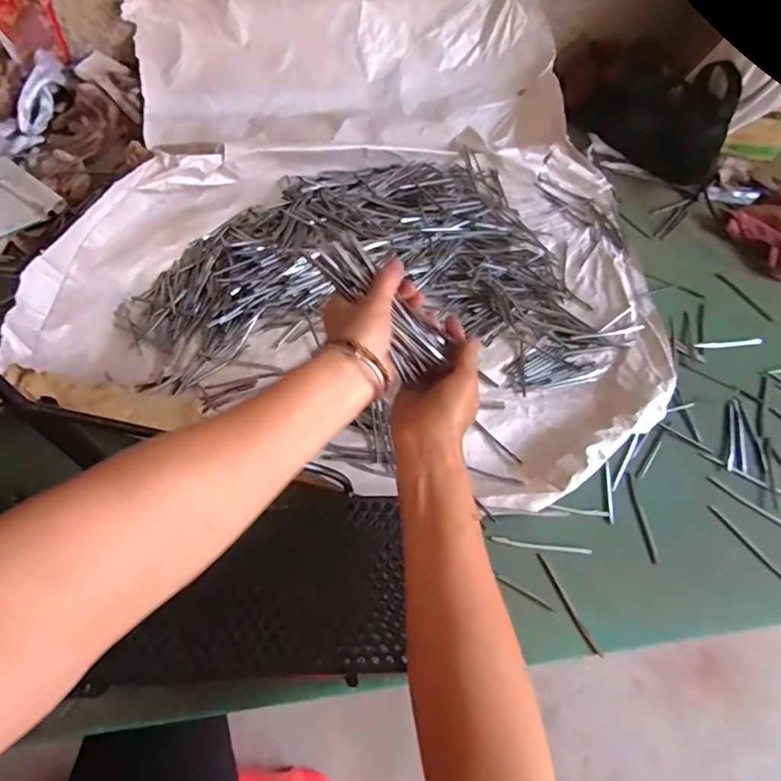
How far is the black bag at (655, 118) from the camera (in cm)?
86.5
